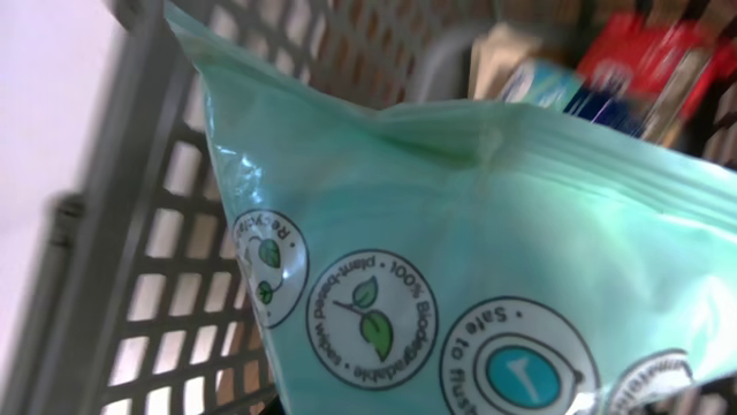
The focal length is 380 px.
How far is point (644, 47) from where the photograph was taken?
0.280 m

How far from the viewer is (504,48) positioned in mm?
339

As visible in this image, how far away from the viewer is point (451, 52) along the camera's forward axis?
35.2 cm

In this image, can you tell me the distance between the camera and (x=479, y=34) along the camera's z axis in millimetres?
349

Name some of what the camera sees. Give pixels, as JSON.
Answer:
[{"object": "mint-green pouch", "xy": [462, 287]}]
